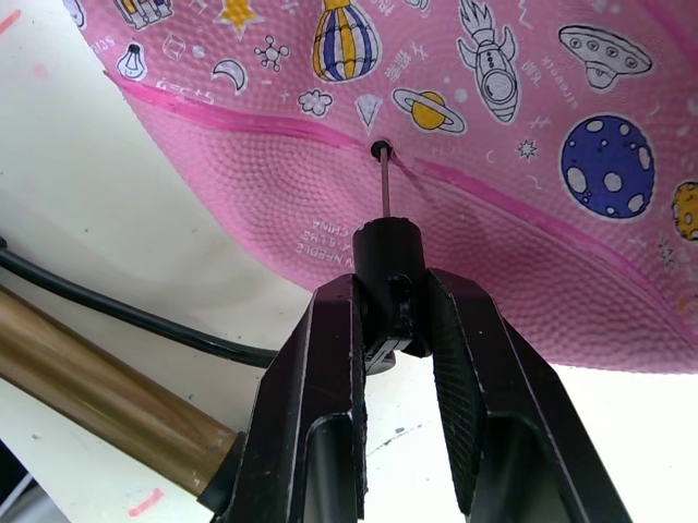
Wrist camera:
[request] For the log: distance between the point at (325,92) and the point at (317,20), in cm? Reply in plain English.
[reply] In the real scene, the point at (325,92) and the point at (317,20) are separated by 1.9cm, point to point.
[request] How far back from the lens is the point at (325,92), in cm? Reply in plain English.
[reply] The estimated depth of the point at (325,92) from the camera is 11.6cm.
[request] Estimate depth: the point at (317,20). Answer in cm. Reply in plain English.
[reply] From the viewpoint of this photo, the point at (317,20) is 11.2cm away.
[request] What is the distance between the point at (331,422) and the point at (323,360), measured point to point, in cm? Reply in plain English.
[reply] The real-world distance between the point at (331,422) and the point at (323,360) is approximately 1.1cm.
